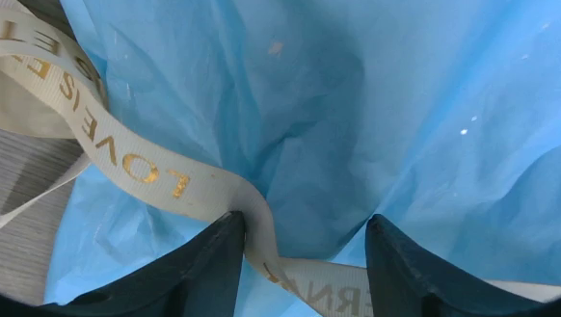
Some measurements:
Input: Distance of the spot at (x=214, y=104) from camera < 2.3in? True or false?
Output: False
Input: Distance of the spot at (x=46, y=1) from camera < 8.3in? True or false?
Output: True
Input: Distance of the spot at (x=276, y=50) from camera < 9in? True or false?
Output: True
Input: Distance of the spot at (x=115, y=262) from camera < 10in? True or false?
Output: True
Input: Distance of the spot at (x=343, y=144) from camera < 8.7in? True or false?
Output: True
Input: Distance of the spot at (x=145, y=161) from camera < 2.4in? True or false?
Output: False
Input: What's the distance from my viewpoint to the spot at (x=414, y=205) in inches?
Output: 6in
